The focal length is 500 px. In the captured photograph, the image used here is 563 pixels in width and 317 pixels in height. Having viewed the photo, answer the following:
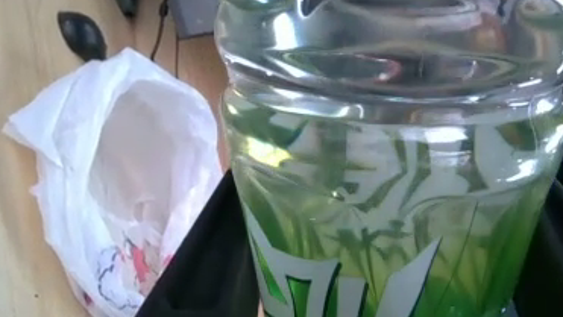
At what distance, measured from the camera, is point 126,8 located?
0.959 metres

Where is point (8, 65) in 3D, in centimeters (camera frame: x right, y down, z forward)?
(-25.5, -8.7, 50.7)

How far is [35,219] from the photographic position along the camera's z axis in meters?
0.454

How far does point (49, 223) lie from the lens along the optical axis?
1.382 feet

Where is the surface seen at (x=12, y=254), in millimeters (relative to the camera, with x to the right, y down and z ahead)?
(-206, 75, 409)

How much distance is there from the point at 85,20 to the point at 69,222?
327mm

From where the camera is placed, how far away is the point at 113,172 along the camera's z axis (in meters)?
0.649

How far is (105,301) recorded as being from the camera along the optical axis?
451 millimetres

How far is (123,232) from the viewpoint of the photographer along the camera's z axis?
0.624m

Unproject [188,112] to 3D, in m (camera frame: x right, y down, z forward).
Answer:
(-0.110, -0.055, 0.626)

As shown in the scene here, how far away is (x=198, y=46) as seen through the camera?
0.966m

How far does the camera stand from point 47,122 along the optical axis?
44.7 cm

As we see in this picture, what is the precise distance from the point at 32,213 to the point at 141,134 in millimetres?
212

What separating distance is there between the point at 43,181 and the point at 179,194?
0.266 metres

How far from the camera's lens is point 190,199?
0.686 m
